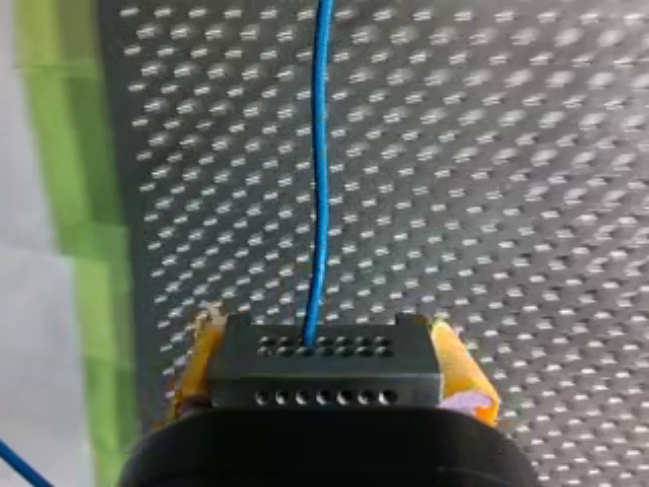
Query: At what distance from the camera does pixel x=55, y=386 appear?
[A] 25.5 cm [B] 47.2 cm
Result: [B] 47.2 cm
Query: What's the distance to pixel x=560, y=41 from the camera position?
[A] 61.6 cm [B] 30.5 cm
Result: [B] 30.5 cm
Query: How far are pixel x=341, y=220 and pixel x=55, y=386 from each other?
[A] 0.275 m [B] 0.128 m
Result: [A] 0.275 m
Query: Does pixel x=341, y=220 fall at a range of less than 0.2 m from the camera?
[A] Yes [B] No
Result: [B] No
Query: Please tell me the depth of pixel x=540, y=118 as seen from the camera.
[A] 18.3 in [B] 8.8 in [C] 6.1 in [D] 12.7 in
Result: [D] 12.7 in
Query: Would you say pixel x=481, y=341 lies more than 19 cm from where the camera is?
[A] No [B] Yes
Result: [B] Yes
